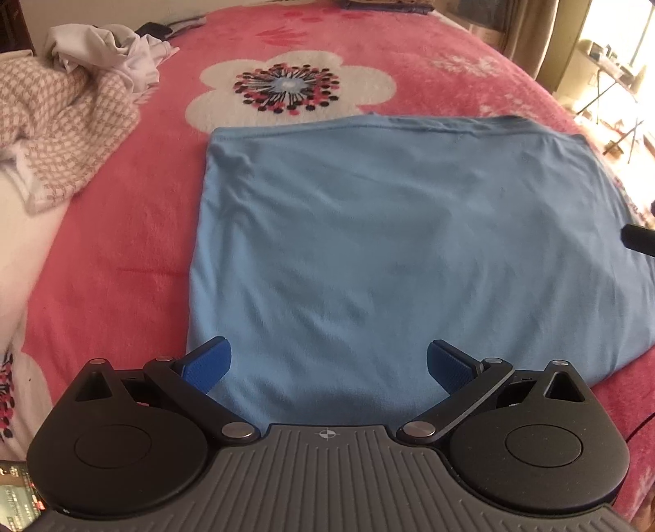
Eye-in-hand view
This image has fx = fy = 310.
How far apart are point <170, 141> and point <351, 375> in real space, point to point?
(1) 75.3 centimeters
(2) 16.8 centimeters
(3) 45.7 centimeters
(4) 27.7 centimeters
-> 4
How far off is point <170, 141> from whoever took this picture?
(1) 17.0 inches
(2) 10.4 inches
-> 2
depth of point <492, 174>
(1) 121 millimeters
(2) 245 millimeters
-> 2
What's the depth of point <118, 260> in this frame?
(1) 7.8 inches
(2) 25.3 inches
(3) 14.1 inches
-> 1
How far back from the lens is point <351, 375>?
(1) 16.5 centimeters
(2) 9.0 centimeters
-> 1
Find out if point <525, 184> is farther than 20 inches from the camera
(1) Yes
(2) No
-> 2
